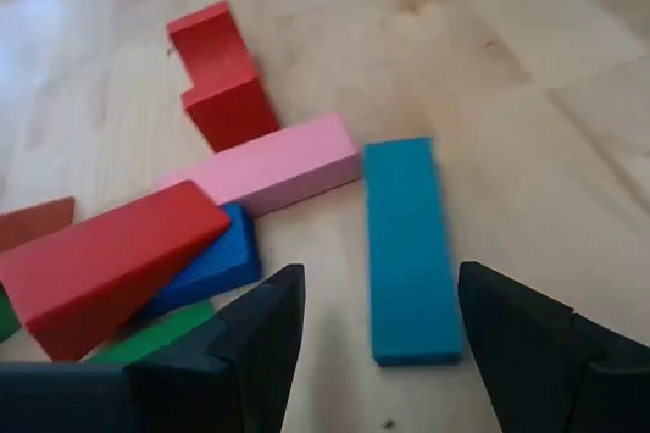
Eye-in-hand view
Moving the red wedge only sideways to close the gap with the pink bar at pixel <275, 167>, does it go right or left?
right

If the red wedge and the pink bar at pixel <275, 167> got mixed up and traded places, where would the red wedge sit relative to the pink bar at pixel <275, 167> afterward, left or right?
right

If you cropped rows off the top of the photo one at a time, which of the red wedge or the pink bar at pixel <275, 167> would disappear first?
the pink bar

